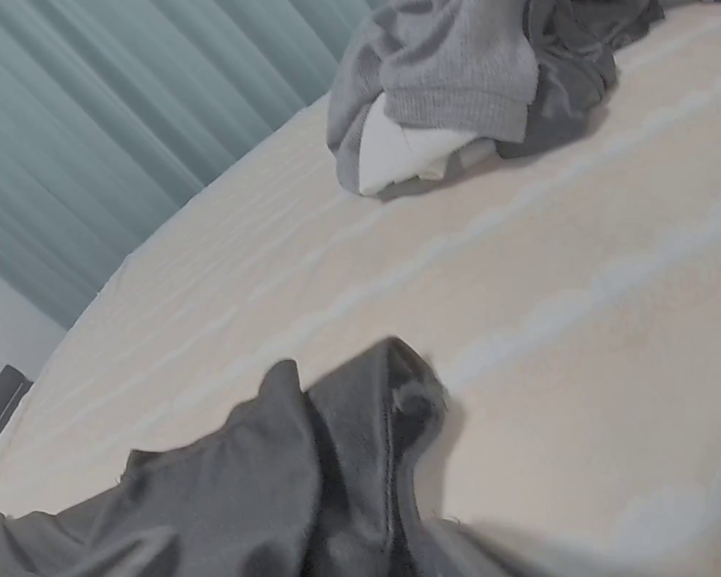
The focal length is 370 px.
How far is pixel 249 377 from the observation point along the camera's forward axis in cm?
21.5

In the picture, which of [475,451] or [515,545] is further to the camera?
[475,451]

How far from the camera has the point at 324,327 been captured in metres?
0.209

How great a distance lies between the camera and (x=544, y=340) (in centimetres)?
13.0

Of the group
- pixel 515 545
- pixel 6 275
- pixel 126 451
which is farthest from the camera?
pixel 6 275

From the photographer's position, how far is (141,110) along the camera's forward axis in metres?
1.347

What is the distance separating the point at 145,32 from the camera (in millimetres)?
1161

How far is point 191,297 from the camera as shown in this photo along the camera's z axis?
1.303ft

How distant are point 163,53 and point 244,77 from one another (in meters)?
0.346

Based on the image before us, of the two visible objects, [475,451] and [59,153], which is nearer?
[475,451]

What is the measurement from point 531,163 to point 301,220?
8.31 inches

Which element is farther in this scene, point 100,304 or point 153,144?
point 153,144

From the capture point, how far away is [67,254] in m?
1.753

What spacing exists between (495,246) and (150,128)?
1681 millimetres

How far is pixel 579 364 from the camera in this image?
0.116 metres

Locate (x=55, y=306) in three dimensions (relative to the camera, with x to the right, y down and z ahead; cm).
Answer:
(-203.0, 6.6, 199.6)

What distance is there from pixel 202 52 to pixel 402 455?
1.599m

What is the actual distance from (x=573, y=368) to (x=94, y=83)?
1.860m

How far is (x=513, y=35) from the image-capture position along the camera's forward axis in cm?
20.0

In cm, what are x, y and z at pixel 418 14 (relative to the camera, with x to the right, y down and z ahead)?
(4.4, -18.2, 22.6)

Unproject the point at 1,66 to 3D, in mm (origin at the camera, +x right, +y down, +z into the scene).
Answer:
(-1553, -1104, 1100)

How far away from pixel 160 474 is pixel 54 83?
189.1 centimetres

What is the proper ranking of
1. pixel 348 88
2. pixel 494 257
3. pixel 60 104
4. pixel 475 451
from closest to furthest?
pixel 475 451 → pixel 494 257 → pixel 348 88 → pixel 60 104
